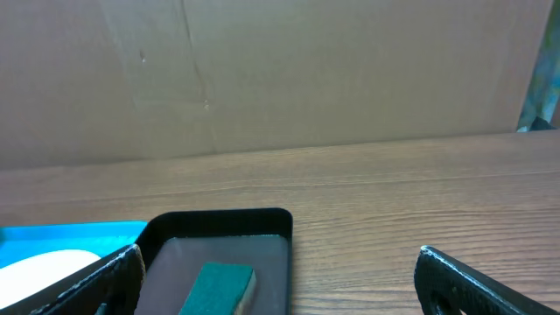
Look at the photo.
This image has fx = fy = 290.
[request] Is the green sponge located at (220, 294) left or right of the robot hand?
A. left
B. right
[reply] A
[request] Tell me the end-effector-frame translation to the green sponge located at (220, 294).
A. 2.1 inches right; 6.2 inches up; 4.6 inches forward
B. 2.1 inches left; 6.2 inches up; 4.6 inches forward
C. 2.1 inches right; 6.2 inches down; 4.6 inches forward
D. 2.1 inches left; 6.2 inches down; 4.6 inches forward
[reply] D
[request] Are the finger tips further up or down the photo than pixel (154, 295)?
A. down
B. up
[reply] B
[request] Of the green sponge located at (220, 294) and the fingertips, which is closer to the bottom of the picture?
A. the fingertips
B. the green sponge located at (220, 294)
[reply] B
